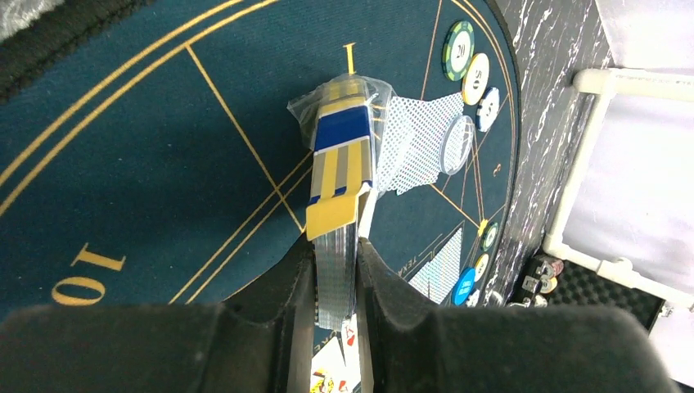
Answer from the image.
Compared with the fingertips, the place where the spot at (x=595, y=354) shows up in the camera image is lower.
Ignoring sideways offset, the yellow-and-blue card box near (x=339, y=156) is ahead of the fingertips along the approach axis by 1.2 centimeters.
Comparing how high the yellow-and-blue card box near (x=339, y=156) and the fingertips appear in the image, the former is higher.
